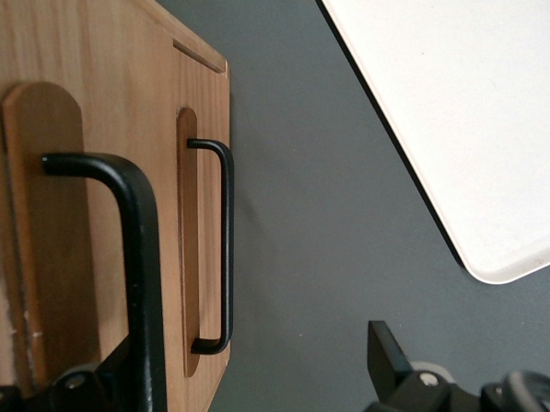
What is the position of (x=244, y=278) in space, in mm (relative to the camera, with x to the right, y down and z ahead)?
(-35, 84, 414)

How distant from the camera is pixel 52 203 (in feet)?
0.405

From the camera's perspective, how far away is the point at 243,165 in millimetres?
388

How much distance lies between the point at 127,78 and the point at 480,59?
0.323m

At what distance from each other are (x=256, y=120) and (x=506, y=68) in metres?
0.248

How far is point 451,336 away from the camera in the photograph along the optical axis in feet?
1.290

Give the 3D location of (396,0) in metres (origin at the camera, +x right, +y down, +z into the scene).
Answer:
(0.116, -0.197, 0.334)

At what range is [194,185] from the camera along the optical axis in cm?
26.0

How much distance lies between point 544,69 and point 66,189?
0.405 m

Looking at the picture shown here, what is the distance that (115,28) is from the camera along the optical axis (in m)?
0.163

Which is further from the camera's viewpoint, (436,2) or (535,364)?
(535,364)

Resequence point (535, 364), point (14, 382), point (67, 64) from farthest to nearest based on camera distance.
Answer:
point (535, 364) → point (67, 64) → point (14, 382)

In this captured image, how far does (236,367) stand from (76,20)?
1.343ft

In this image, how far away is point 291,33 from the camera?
0.354 m

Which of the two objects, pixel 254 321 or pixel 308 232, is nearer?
pixel 308 232

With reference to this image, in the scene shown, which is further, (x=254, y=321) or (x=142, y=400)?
(x=254, y=321)

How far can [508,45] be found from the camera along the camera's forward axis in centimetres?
32.8

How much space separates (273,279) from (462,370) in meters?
0.241

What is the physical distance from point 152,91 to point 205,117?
0.092 m

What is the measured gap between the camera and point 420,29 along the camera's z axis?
0.336 meters

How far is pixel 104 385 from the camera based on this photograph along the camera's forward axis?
4.19 inches

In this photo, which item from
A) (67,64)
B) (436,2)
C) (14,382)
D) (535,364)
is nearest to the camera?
(14,382)

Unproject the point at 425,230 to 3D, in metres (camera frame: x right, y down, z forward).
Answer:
(0.160, 0.026, 0.374)
